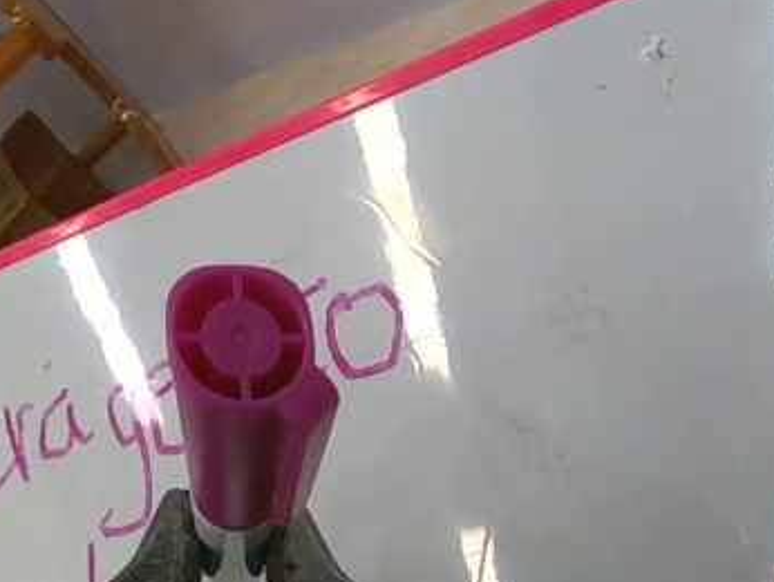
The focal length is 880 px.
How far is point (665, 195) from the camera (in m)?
0.19
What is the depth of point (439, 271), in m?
0.21
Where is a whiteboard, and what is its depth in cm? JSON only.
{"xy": [631, 258], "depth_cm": 19.0}
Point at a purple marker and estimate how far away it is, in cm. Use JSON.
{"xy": [258, 404], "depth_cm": 7.4}
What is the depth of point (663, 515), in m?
0.19
